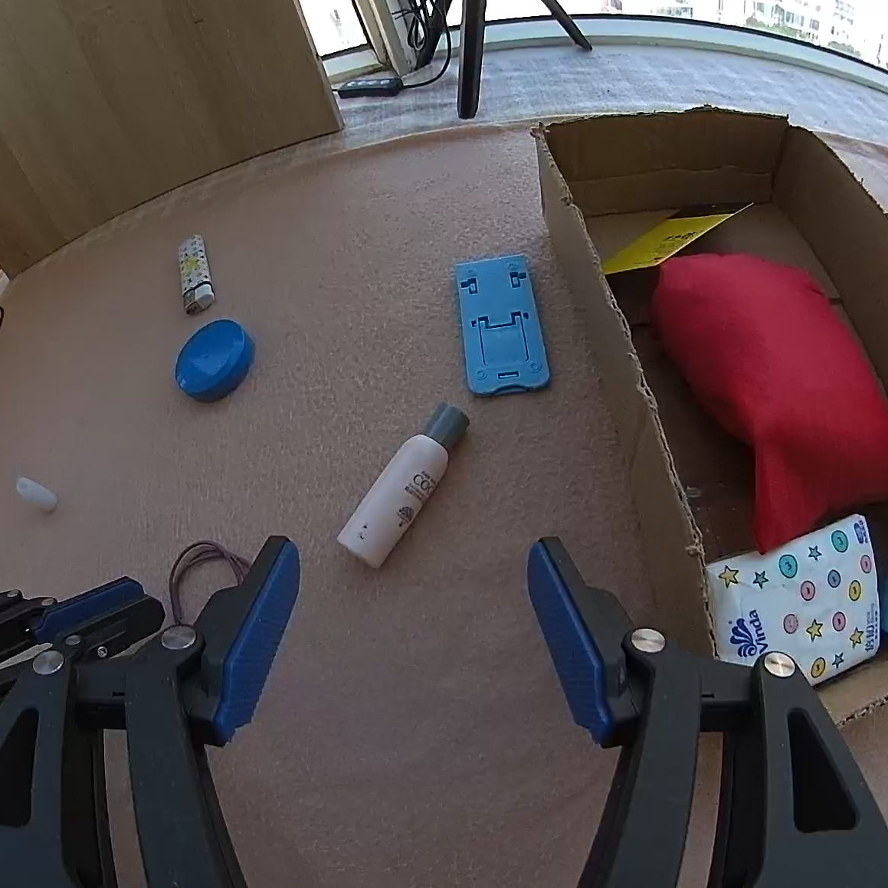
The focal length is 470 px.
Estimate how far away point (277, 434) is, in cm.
22.8
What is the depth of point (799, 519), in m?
0.114
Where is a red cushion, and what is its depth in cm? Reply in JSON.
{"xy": [752, 332], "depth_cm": 13.0}
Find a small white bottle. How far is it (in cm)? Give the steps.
Location: (411, 478)
Opposite edges: (355, 556), (459, 409)
Size in the image = √((459 - 355)² + (556 - 409)²) = 180 px
True size ≈ 7.3 cm
Depth = focal length · true size / size in the image = 470 · 7.3 / 180 = 19.1 cm
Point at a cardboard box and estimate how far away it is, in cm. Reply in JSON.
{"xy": [615, 177], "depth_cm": 20.7}
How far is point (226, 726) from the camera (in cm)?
6.0
